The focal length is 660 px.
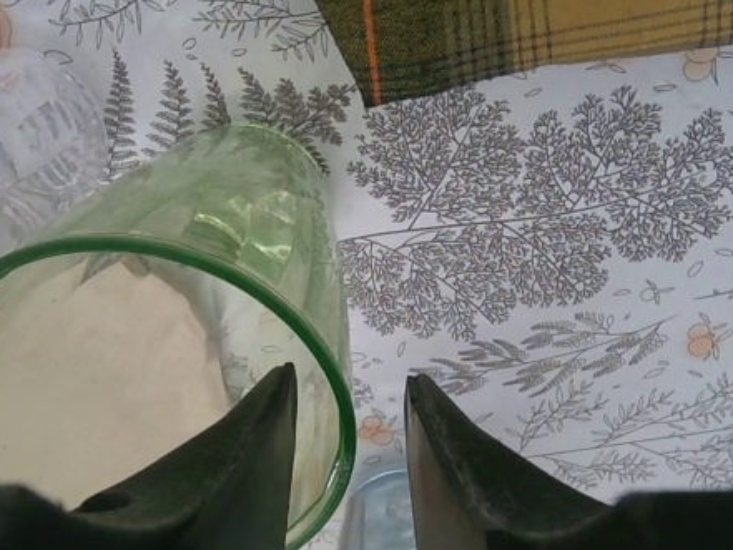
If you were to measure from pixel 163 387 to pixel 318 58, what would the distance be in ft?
0.501

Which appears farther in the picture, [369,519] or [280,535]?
[369,519]

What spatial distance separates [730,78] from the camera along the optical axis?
0.230 m

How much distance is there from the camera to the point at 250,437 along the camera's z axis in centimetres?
9.9

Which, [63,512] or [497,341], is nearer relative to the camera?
[63,512]

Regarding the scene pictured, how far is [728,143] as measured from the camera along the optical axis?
23.9 centimetres

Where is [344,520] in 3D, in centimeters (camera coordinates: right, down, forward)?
(-1.0, 11.8, 30.8)

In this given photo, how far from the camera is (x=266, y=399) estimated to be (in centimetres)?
12.0

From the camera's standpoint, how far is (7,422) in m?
0.142

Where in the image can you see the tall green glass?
(138, 356)

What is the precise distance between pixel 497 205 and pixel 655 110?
6.4cm

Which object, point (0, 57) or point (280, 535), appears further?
point (0, 57)

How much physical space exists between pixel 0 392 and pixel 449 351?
0.588ft

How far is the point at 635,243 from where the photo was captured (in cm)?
25.6

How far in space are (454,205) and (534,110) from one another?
0.044 meters

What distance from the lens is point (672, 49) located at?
0.562ft

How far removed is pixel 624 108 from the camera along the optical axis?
0.234 m

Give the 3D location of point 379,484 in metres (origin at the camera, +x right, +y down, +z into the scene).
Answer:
(0.006, 0.099, 0.305)
